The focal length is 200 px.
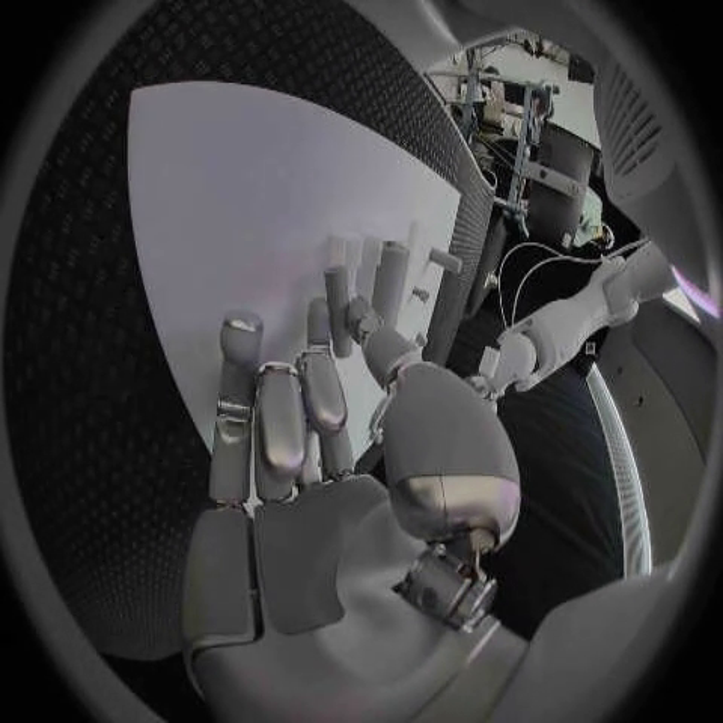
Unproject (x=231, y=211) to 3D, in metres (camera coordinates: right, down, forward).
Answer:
(-0.060, -0.057, 0.076)

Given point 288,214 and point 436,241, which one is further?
point 436,241

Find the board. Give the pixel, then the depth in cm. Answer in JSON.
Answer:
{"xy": [228, 198], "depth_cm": 7.2}

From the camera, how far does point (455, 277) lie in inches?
16.94

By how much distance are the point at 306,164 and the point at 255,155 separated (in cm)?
3.1

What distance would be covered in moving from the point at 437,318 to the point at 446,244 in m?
0.154

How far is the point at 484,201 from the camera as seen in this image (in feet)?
1.336

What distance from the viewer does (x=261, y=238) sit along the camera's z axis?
0.094 meters

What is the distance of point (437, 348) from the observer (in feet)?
1.824

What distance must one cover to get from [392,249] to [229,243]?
0.113 meters

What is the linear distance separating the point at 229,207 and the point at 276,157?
0.105 feet

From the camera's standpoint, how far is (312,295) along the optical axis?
13.8cm

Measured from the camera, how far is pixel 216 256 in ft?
0.261

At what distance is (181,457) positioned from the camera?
102mm

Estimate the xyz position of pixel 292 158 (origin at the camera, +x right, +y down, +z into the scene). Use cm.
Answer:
(-3.4, -8.7, 8.6)

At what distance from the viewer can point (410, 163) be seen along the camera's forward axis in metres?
0.153

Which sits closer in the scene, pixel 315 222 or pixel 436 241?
pixel 315 222
